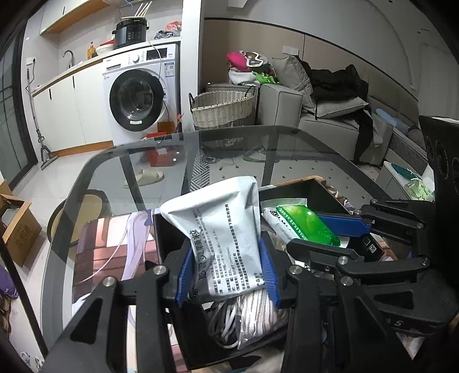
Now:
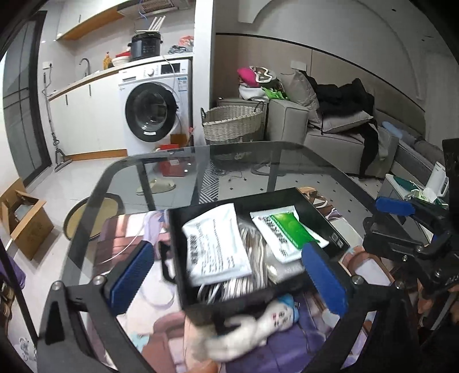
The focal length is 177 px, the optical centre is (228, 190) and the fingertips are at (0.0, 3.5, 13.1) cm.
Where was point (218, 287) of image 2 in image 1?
[234, 315]
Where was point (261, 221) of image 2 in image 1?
[271, 215]
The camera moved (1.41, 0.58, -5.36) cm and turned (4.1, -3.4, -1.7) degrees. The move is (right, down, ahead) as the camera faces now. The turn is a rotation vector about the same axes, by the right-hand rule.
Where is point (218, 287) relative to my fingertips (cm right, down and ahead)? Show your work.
Same point in image 1: (234, 315)
Lens distortion: too large to triangulate
Depth by eye ≈ 15.0 cm
Right of the camera ≈ -0.9 cm
Down from the camera ≈ 9.2 cm
From the fingertips = (right, down, depth) - fingertips = (-0.9, 9.2, 15.0) - (0.0, 3.5, 13.1) = (-0.9, 5.7, 1.9) cm
Is that point where the fingertips would close? no
